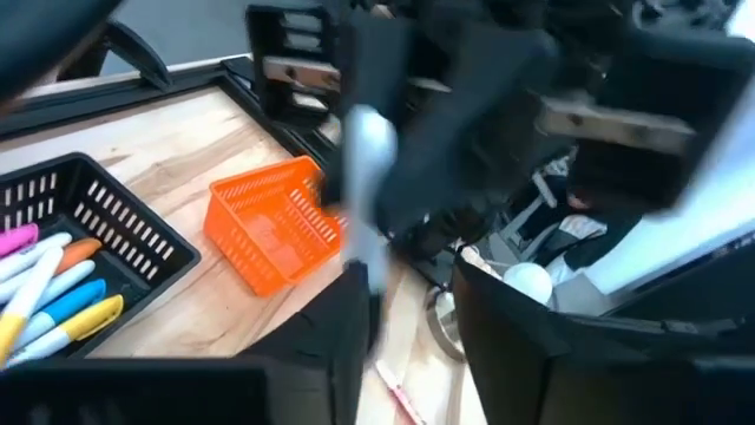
1. In the camera's view, which way, left or right, should the pink marker located at (19,236) be pushed to move it toward the gripper?
Right
2. In a per-half count of items, which half's total, left or right, does the white marker located at (19,260) not add to?
Right
3. Sideways bump of the pink marker located at (19,236) with the gripper: trailing edge is right or left, camera view?
Right
